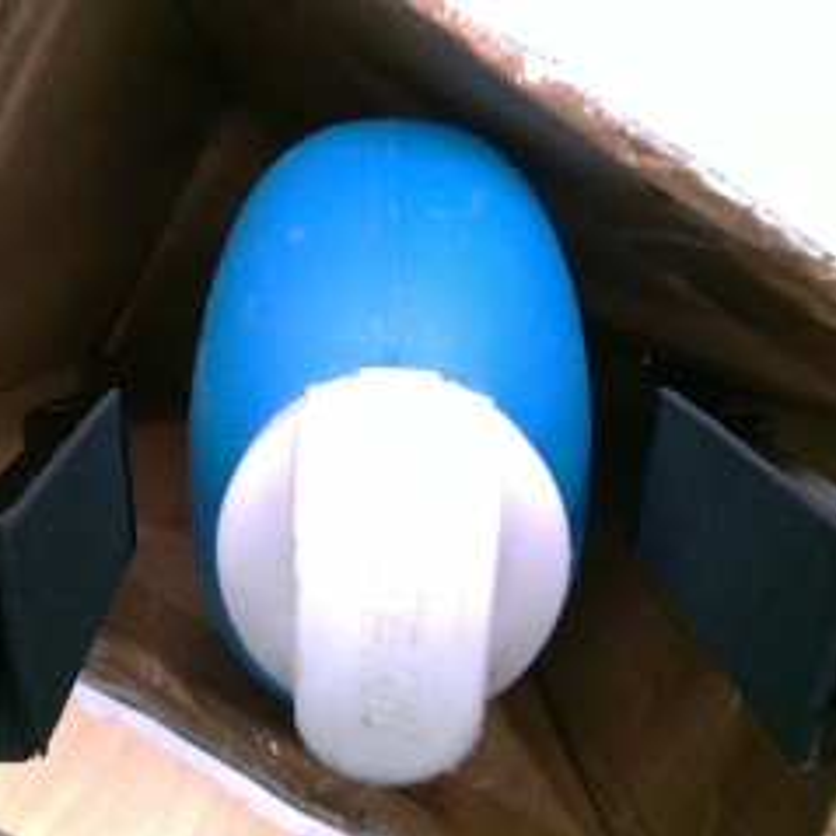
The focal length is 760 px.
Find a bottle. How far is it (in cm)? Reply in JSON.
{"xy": [393, 393], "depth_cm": 6.0}
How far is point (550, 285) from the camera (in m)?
0.093
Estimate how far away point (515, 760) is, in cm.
15.3
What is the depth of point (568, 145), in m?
0.098
